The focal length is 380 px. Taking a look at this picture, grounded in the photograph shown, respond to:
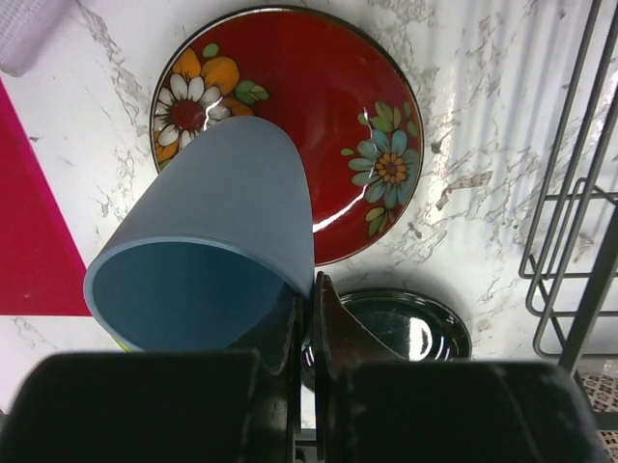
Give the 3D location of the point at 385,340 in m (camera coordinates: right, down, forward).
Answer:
(0.061, 0.092, 0.323)

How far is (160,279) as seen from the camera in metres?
0.159

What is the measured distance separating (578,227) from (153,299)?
0.617 feet

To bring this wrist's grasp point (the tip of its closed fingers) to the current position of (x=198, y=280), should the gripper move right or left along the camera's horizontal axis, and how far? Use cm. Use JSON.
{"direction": "left", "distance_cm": 5.1}

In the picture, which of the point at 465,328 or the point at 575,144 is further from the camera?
the point at 465,328

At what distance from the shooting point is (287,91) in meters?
0.212

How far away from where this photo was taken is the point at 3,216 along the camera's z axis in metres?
0.280

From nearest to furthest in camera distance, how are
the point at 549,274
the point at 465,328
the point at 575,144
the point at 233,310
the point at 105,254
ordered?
the point at 105,254 → the point at 233,310 → the point at 575,144 → the point at 549,274 → the point at 465,328

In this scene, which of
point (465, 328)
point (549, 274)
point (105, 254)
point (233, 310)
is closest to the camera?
point (105, 254)

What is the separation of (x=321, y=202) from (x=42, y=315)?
0.281 meters

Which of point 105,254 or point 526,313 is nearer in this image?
point 105,254

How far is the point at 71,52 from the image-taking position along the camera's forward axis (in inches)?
8.44

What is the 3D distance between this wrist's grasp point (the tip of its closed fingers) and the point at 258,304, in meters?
0.036

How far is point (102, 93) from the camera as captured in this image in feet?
0.743

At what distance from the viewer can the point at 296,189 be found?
15.7 centimetres

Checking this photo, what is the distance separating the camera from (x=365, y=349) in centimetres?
3.5

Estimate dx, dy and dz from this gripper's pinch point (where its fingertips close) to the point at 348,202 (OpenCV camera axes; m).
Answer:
(0.024, -0.039, 0.098)

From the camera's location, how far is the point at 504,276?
28.3cm

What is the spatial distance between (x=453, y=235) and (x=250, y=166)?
0.571 ft

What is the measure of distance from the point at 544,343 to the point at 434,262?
0.135 m

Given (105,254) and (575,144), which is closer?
(105,254)

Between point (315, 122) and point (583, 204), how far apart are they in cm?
14.1

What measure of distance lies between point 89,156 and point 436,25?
0.749 ft

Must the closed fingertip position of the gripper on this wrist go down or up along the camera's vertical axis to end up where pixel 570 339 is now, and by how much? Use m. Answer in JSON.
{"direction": "down", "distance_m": 0.027}

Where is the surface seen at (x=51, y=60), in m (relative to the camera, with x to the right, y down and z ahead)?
(-0.153, -0.100, 0.217)

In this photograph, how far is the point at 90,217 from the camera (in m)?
0.277

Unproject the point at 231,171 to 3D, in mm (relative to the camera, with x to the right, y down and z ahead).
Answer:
(-30, -23, 138)
